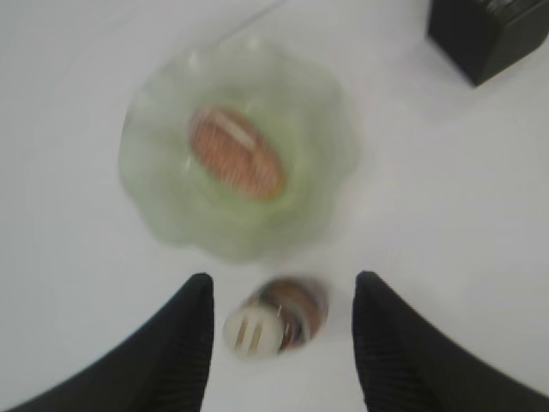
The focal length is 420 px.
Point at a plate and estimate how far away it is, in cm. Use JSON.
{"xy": [164, 215], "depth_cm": 39.0}
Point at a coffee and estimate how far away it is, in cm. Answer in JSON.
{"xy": [276, 326], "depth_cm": 22.8}
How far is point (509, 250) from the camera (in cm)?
35.4
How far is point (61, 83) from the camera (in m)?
0.485
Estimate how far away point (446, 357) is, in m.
0.077
